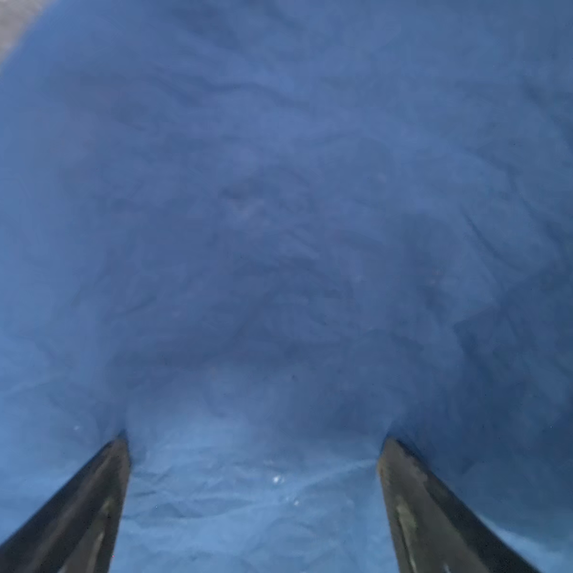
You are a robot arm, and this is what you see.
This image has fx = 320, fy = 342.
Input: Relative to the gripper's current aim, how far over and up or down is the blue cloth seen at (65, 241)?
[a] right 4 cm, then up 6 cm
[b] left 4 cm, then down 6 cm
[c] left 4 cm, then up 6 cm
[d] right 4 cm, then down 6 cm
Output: [c]
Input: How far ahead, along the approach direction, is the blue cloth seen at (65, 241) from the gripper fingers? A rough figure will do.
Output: 1 cm
